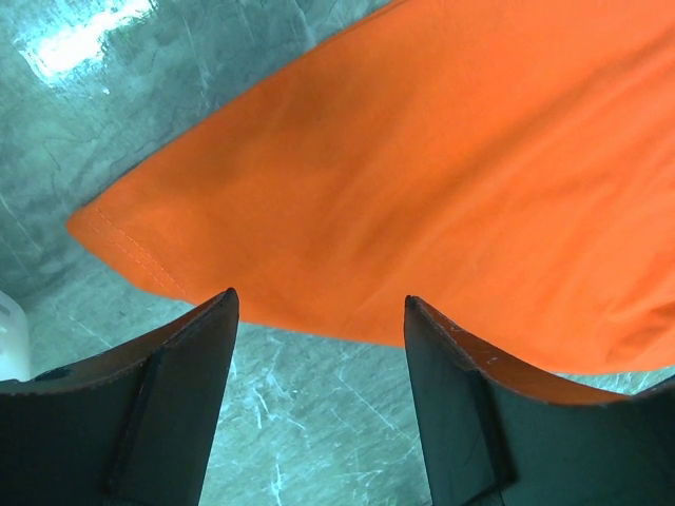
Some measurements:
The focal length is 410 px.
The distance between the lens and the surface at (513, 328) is 31 centimetres.
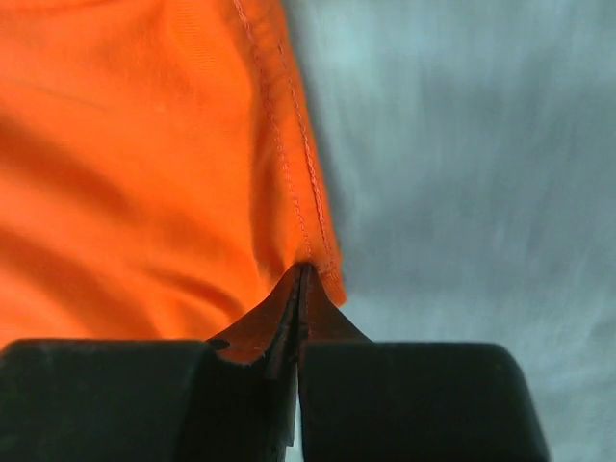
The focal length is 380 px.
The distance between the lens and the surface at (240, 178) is 12 centimetres.
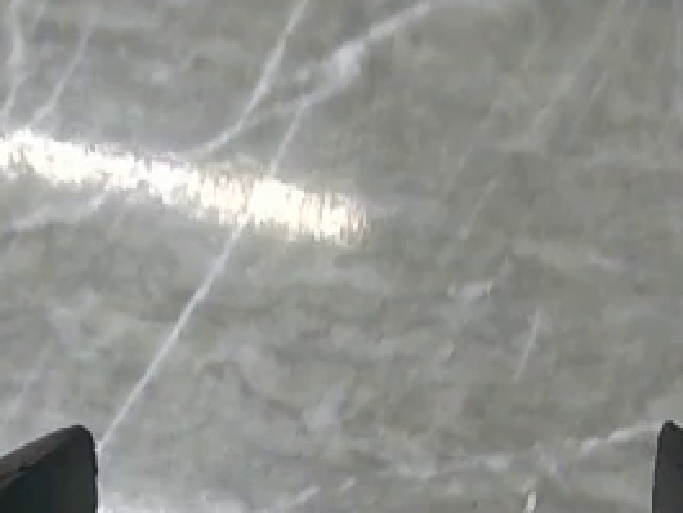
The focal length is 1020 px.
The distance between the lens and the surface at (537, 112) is 39 centimetres.
